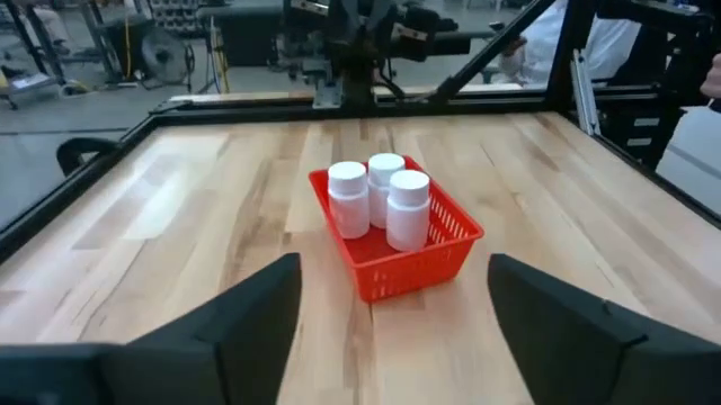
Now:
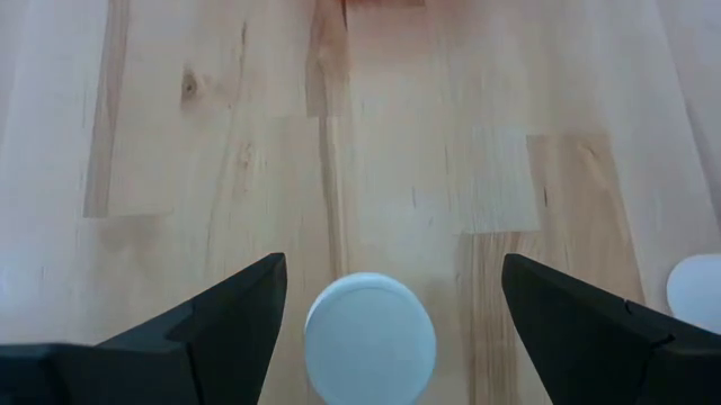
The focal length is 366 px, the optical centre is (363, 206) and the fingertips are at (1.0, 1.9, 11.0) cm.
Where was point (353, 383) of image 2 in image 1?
out of view
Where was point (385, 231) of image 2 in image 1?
out of view
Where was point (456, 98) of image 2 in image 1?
[457, 375]
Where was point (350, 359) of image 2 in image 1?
out of view
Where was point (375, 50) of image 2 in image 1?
[394, 338]
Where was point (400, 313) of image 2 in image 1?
out of view
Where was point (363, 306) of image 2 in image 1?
out of view
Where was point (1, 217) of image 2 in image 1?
out of view
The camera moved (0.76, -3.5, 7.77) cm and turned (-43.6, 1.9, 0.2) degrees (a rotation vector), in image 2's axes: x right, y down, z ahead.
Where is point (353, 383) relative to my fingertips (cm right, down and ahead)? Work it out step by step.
Match in image 1: out of view, so can't triangulate
Depth by eye ~ 10.9 cm
Right of the camera = (x - centre x) * depth / focal length = (353 - 363) * 10.9 / 366 = -0.3 cm
Down from the camera = (y - centre y) * depth / focal length = (383 - 206) * 10.9 / 366 = 5.3 cm
Offset = (right, down, depth) - fingertips = (-0.3, 5.3, 10.9) - (1.0, 1.9, 11.0) = (-1.3, 3.4, -0.1) cm
Would closing now pinch that exact spot? no
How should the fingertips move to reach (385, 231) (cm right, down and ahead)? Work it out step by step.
Match in image 1: out of view, so can't triangulate
Depth by eye ~ 19.3 cm
Right of the camera = (x - centre x) * depth / focal length = (385 - 363) * 19.3 / 366 = 1.2 cm
Down from the camera = (y - centre y) * depth / focal length = (231 - 206) * 19.3 / 366 = 1.3 cm
Offset = (right, down, depth) - fingertips = (1.2, 1.3, 19.3) - (1.0, 1.9, 11.0) = (0.2, -0.6, 8.3) cm
Would closing now pinch that exact spot? no
